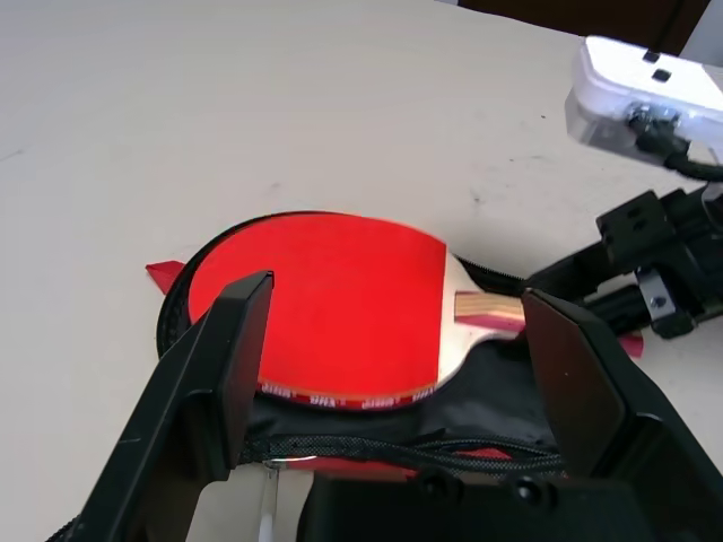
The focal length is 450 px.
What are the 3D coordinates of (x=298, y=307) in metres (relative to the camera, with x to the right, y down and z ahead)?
(-0.035, 0.019, 0.251)

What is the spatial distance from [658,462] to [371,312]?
185 millimetres

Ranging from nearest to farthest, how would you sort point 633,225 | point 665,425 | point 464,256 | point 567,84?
point 665,425 < point 633,225 < point 464,256 < point 567,84

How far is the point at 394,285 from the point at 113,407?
16.9 centimetres

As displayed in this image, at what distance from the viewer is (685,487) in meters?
0.071

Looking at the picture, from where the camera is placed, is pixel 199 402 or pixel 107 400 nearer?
pixel 199 402

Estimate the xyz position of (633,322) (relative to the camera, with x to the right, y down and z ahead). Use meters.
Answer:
(0.146, 0.026, 0.238)

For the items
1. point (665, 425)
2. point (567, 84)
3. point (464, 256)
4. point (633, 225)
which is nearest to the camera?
point (665, 425)

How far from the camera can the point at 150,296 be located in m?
0.284

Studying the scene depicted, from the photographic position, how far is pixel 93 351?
0.256 meters

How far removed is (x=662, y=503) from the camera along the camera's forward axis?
75mm

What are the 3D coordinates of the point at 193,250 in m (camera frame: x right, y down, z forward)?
(-0.117, -0.016, 0.311)

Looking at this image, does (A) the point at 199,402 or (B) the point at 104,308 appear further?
(B) the point at 104,308

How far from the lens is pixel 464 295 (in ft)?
0.879

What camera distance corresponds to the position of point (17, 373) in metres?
0.247

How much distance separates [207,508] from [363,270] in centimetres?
14.9

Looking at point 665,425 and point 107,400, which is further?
point 107,400

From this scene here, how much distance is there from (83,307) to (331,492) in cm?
27.5

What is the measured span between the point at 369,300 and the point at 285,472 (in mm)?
101

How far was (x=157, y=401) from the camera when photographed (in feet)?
0.246

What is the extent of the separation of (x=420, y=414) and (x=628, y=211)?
15.5cm

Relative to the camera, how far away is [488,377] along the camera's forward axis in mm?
250

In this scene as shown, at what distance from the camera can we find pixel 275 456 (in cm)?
21.9
